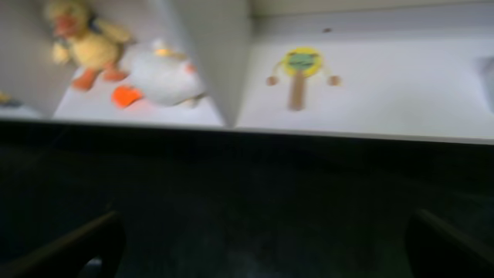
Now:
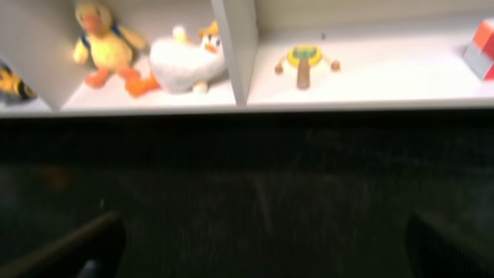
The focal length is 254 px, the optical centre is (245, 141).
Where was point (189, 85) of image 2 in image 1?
[174, 102]
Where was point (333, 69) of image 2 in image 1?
[330, 83]
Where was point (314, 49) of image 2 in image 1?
[312, 56]
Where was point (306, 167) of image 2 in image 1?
[296, 182]
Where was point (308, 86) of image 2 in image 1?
[301, 108]
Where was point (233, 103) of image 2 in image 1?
[221, 124]
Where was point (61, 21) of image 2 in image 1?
[32, 18]
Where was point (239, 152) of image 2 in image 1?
[232, 160]
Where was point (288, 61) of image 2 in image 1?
[283, 68]
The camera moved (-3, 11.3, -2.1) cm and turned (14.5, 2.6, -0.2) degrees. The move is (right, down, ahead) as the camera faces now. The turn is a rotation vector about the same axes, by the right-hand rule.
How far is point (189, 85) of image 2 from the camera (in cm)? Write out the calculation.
In image 1: (174, 102)
Lens distortion: small
With the camera's turn undone = (174, 102) rotated by (-14.5, -2.6, 0.2) degrees = (162, 166)
Disparity in y = 166 - 85 = 81 px
Pixels from centre = 166 - 141 = 25 px
Depth = (focal length · move down - pixels from centre · move ahead) / disparity = (254 · 11.3 - 25 · (-2.1)) / 81 = (2870.2 - (-52.5)) / 81 = 2922.7 / 81 = 36.1 cm
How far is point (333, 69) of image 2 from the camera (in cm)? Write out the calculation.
In image 1: (330, 83)
Lens distortion: small
With the camera's turn undone = (330, 83) rotated by (-14.5, -2.6, 0.2) degrees = (316, 149)
Disparity in y = 149 - 69 = 80 px
Pixels from centre = 149 - 141 = 8 px
Depth = (focal length · move down - pixels from centre · move ahead) / disparity = (254 · 11.3 - 8 · (-2.1)) / 80 = (2870.2 - (-16.8)) / 80 = 2887 / 80 = 36.1 cm
